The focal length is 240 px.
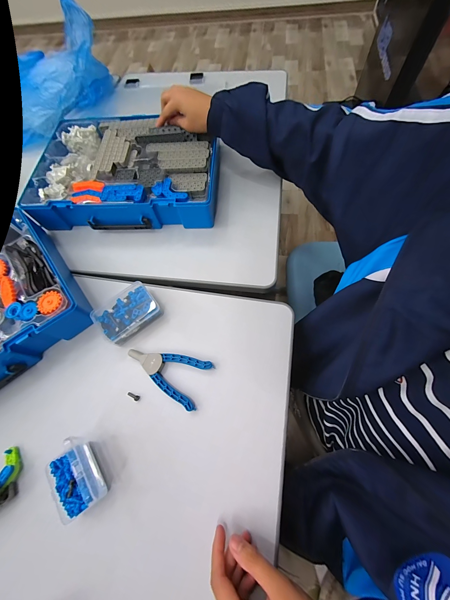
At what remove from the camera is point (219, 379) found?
356 millimetres

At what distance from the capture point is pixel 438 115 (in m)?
0.187

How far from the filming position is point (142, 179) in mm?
471

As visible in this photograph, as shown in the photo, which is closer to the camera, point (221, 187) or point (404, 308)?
point (404, 308)

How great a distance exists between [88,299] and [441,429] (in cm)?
48.3

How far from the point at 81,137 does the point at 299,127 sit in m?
0.461

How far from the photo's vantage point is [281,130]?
15.17 inches

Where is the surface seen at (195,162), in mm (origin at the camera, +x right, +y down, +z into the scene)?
(-56, -261, 450)

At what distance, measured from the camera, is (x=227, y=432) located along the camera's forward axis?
13.10 inches

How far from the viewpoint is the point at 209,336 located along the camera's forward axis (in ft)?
1.253

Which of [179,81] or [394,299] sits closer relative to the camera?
[394,299]

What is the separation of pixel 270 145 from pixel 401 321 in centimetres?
38.1

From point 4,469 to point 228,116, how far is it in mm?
620

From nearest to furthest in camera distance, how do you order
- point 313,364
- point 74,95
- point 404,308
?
point 404,308, point 313,364, point 74,95

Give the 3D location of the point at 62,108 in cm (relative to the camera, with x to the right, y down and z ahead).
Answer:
(-39.2, -46.1, 57.0)

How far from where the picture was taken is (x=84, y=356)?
1.276 feet

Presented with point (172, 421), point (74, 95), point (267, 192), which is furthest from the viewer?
point (74, 95)

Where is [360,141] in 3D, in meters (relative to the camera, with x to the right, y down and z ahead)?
(0.157, -0.184, 0.275)

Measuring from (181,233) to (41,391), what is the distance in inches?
14.00

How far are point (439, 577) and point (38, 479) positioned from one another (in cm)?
43.3

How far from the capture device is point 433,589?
17.2cm

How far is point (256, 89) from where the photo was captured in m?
0.390

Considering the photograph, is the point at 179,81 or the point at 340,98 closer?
the point at 179,81
